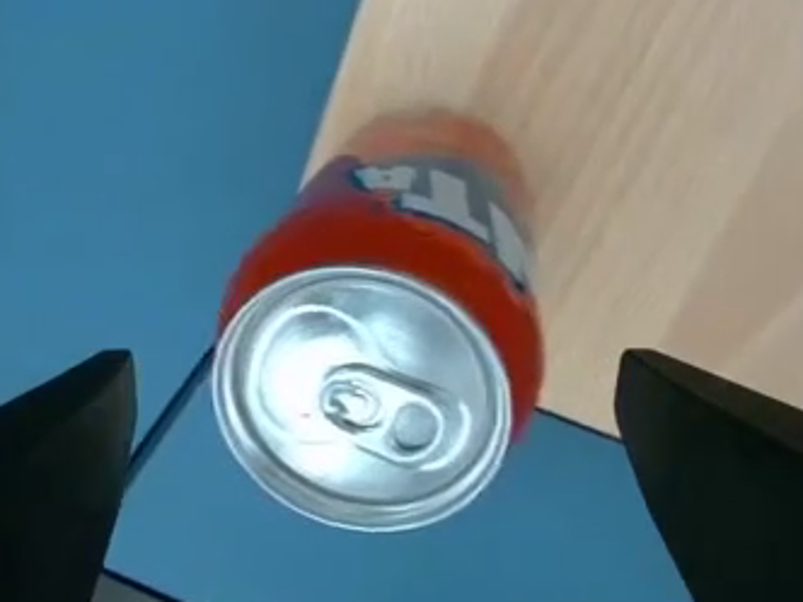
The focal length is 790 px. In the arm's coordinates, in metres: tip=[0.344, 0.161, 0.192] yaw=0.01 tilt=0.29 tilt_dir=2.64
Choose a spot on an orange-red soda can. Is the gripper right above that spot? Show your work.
Orange-red soda can: at (376, 375)
Spot straight below the gripper: (408, 318)
Gap right in the picture ≈ -0.006 m
Gap up in the picture ≈ -0.012 m
Picture right, in the arm's axes = (cos(yaw), sin(yaw)) = (cos(0.01), sin(0.01)) = (1.000, 0.010)
Picture up, in the arm's axes = (-sin(yaw), cos(yaw)) = (-0.010, 1.000)
Move = gap right · picture right + gap up · picture up = -0.006 · (1.000, 0.010) + (-0.012) · (-0.010, 1.000) = (-0.006, -0.012) m
Goal = tip + move = (0.344, 0.161) + (-0.006, -0.012) = (0.338, 0.149) m
Distance to move = √((-0.006)² + (-0.012)²) = 0.013 m
Lined up (within 0.02 m)? 0.013 < 0.02, so yes
